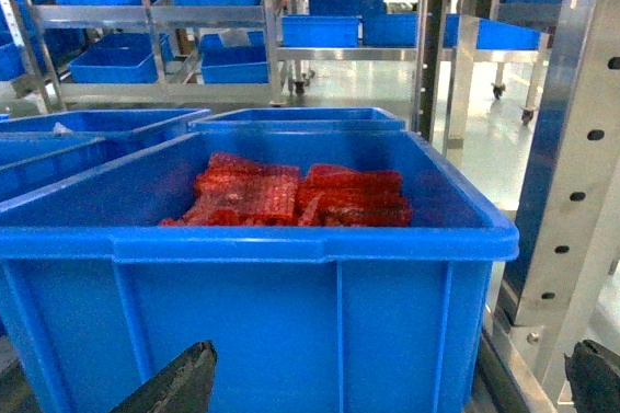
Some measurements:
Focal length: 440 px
Measured from the fingertips, the large blue bin at (343,330) is 7.1 inches away.
